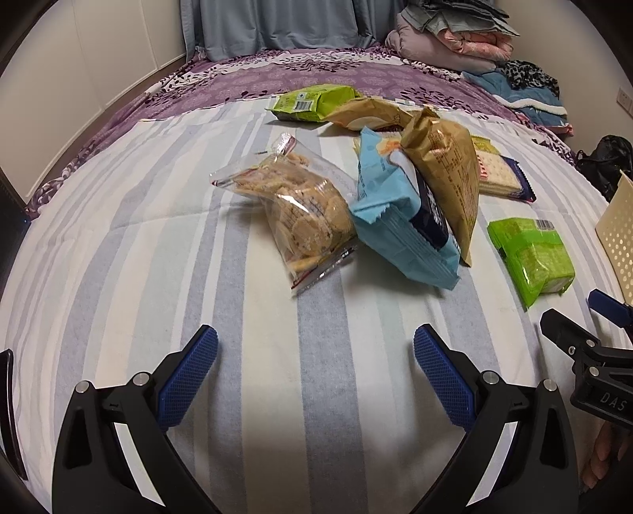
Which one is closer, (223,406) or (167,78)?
(223,406)

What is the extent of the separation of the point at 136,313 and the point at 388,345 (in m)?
0.16

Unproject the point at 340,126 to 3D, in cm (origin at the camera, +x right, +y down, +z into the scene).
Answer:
(3.2, -16.3, 26.7)

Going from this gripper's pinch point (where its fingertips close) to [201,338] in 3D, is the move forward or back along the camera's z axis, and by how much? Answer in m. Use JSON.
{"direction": "back", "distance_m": 0.032}

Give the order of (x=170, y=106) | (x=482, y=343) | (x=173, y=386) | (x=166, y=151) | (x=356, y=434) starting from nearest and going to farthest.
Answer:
(x=173, y=386), (x=356, y=434), (x=482, y=343), (x=166, y=151), (x=170, y=106)

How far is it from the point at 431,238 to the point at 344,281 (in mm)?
55

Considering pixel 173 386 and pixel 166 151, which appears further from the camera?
pixel 166 151

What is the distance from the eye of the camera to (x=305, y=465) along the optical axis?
85mm

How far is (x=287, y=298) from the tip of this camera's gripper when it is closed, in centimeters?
2.0

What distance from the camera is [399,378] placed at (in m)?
0.11

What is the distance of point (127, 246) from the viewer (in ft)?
0.54

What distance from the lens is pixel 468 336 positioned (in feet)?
0.39

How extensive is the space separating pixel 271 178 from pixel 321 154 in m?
0.10

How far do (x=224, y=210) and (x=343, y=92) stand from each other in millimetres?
260

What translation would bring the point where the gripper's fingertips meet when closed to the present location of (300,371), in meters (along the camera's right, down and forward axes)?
(-0.007, 0.021, -0.017)

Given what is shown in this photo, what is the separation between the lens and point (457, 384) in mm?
66

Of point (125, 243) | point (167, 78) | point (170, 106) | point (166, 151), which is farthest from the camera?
point (167, 78)

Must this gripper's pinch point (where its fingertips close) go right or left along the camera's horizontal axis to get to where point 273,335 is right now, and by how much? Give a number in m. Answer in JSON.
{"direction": "left", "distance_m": 0.022}

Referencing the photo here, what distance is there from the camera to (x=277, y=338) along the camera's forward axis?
123 mm

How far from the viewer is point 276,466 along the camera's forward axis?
84mm

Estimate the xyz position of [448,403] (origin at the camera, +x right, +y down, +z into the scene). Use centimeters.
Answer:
(5.0, 5.3, 6.8)

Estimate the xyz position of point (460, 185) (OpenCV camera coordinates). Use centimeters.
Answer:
(8.7, -4.4, 12.2)

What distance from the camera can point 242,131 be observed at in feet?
0.93

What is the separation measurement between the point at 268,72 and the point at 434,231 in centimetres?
88.7

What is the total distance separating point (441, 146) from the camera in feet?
0.38

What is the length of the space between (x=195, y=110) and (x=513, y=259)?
705 mm

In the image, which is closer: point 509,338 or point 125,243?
point 509,338
